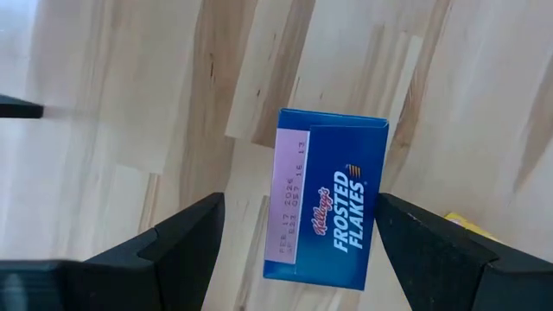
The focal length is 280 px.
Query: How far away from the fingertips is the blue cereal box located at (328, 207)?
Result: 0.4 inches
